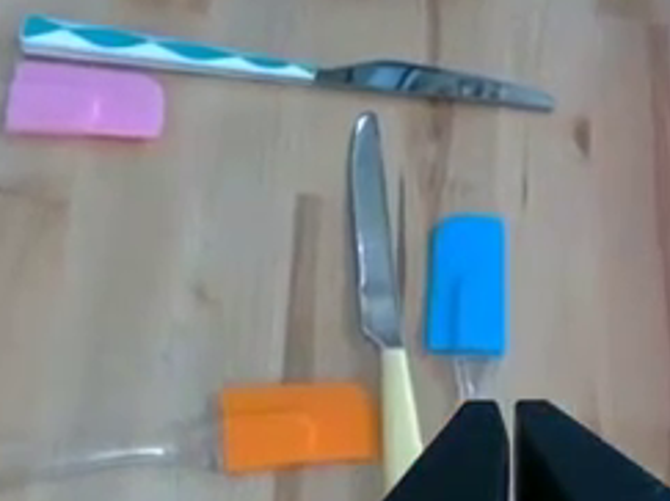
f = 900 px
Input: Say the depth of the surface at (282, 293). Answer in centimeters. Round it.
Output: I'd estimate 36 centimeters.
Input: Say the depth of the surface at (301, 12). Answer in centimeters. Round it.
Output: I'd estimate 41 centimeters.
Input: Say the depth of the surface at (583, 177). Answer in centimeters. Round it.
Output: I'd estimate 40 centimeters.
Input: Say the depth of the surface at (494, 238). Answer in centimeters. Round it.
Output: I'd estimate 38 centimeters.
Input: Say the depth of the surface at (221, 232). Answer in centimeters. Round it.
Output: I'd estimate 37 centimeters.
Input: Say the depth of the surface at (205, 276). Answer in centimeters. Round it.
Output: I'd estimate 36 centimeters.
